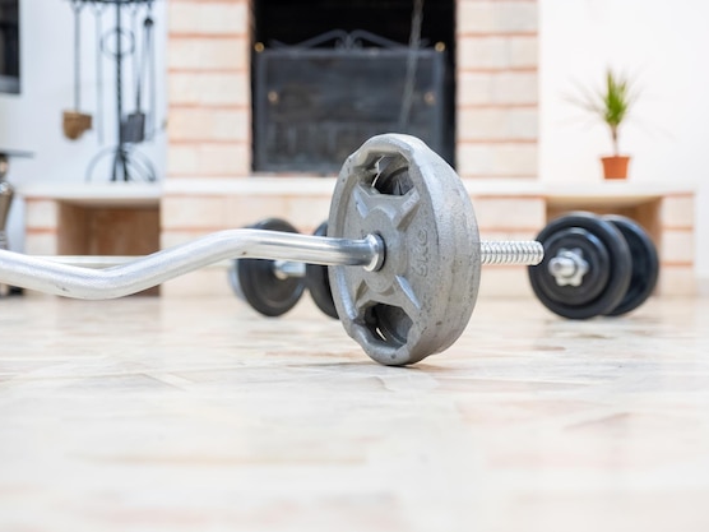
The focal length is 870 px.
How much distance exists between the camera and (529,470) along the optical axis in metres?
0.54

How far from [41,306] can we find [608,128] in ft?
7.66

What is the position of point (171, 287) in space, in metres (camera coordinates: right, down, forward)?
(-0.66, 0.08, 3.15)

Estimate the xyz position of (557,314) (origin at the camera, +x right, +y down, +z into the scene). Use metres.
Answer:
(0.45, 0.11, 1.94)

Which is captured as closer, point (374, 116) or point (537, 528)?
point (537, 528)

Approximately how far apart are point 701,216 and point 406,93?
54.8 inches

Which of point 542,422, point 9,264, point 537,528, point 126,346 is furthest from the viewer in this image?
point 126,346

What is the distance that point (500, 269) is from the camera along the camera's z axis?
3115 mm

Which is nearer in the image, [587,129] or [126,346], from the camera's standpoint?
[126,346]

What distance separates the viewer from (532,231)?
3.12 meters

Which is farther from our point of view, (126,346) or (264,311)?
(264,311)

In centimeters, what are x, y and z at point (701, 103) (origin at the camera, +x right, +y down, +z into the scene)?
(147, -68, 367)

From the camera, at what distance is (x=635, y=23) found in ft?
12.0

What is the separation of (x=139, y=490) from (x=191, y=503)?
1.7 inches

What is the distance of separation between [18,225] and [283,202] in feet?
4.10

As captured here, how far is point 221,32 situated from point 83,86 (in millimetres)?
784

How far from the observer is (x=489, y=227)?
123 inches

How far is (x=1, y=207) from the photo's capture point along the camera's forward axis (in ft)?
10.5

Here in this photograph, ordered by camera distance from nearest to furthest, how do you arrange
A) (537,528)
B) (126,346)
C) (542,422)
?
(537,528)
(542,422)
(126,346)

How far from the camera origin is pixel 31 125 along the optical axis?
3.65 metres

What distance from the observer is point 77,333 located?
1.60 meters

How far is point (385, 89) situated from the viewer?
3.39m

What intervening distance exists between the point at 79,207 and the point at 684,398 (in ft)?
10.2
